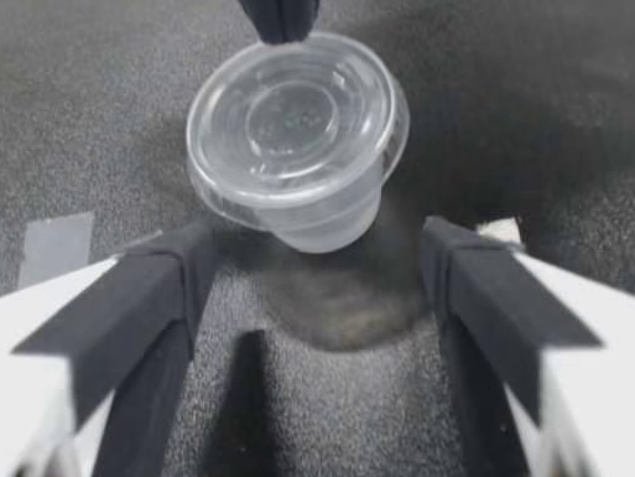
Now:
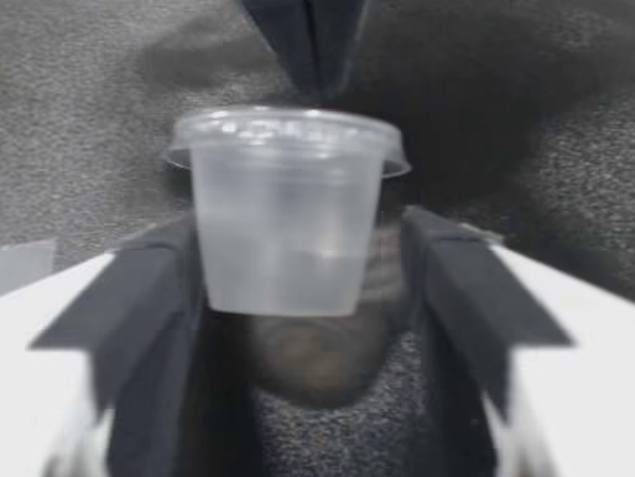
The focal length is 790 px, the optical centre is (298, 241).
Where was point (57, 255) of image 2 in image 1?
[95, 227]
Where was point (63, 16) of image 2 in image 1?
[105, 28]
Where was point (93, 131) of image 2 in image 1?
[129, 122]
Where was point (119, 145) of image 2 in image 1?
[152, 133]
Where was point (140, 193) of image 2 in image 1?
[170, 173]
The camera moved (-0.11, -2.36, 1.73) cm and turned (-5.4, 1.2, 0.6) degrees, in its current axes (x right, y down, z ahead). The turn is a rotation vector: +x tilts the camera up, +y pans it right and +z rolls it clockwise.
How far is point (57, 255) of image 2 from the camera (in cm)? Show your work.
Match in image 1: (95, 227)
Lens distortion: small
Corrected for the turn = (95, 227) rotated by (5.4, -1.2, -0.6) degrees = (75, 154)
Disparity in y = 154 − 255 = -101 px
Pixels from centre = 154 − 241 = -87 px
Depth = (focal length × move down − pixels from centre × move ahead) / disparity = (790 × (-2.36) − (-87) × 1.73) / (-101) = (-1864.4 − (-150.51)) / (-101) = -1713.89 / (-101) = 17.0 cm
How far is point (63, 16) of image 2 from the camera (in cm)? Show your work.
Match in image 1: (105, 28)
Lens distortion: small
Corrected for the turn = (105, 28) rotated by (5.4, -1.2, -0.6) degrees = (78, -53)
Disparity in y = -53 − 16 = -69 px
Pixels from centre = -53 − 241 = -294 px
Depth = (focal length × move down − pixels from centre × move ahead) / disparity = (790 × (-2.36) − (-294) × 1.73) / (-69) = (-1864.4 − (-508.62)) / (-69) = -1355.78 / (-69) = 19.6 cm
